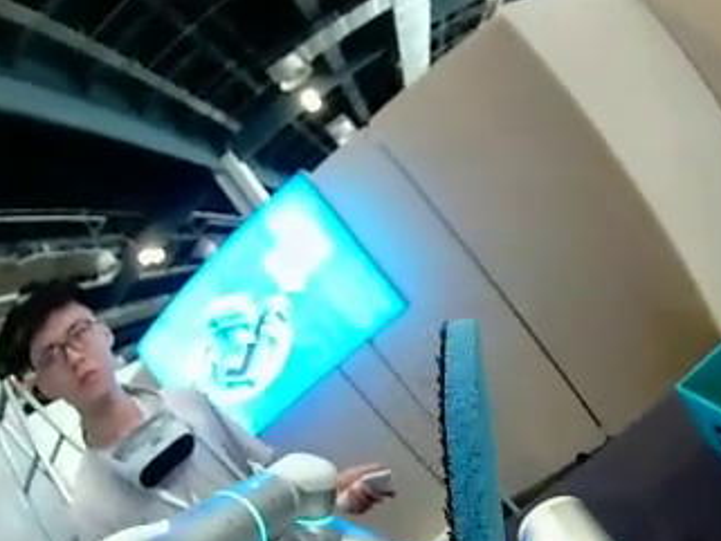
> Give me the range from the camera to the surface at <659, 259>.
about 148 cm
> Give me the range from the camera to the surface at <194, 200>.
about 653 cm
> Checking: how far is the surface at <218, 115> from my camera right now?
about 614 cm
> Depth of the surface at <403, 189> from the viewer?
about 193 cm
> Compare the depth of the surface at <445, 63> and the surface at <360, 106>. Which is farther?
the surface at <360, 106>
> Tell me the distance from the viewpoint to the surface at <108, 221>.
about 610 cm
> If you measured straight from the surface at <360, 106> to the surface at <403, 189> with a ruler, what would you get?
about 563 cm
> How far is the surface at <445, 63> away from the surface at <108, 221>?
about 588 cm
